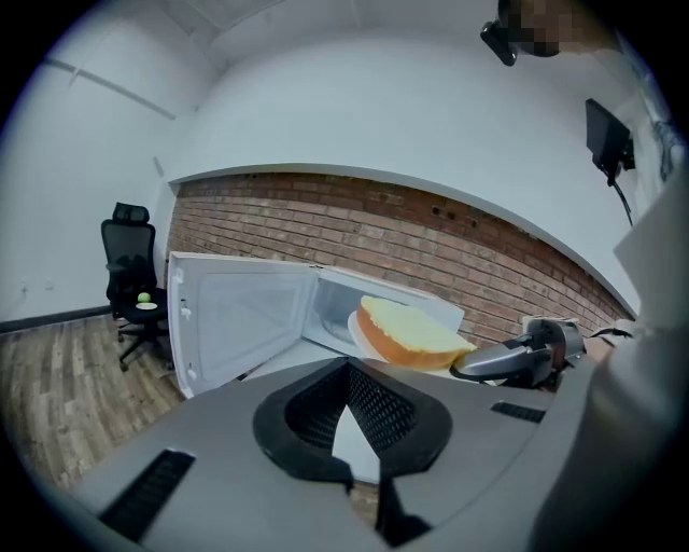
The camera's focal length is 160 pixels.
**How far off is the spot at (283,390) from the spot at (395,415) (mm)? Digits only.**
54

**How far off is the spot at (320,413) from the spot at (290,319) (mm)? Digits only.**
384

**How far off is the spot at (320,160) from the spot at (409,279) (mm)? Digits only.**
676

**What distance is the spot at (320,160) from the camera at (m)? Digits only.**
0.634

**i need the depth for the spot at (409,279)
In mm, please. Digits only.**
707

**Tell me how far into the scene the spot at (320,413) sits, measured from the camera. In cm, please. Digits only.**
7.5

